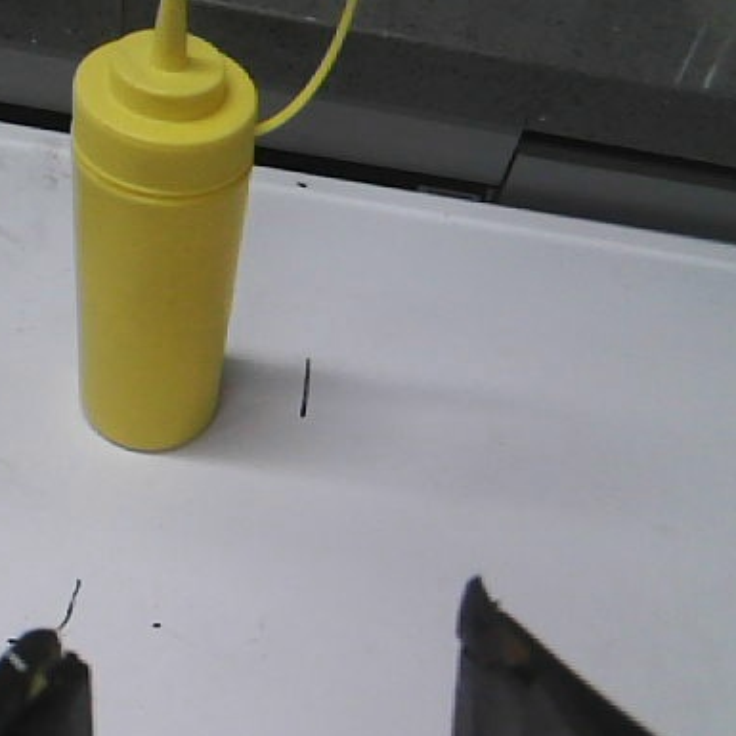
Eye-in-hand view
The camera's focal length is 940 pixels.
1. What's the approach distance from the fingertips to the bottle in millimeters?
approx. 210 mm
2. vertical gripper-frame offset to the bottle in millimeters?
up 57 mm
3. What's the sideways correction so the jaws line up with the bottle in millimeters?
left 30 mm
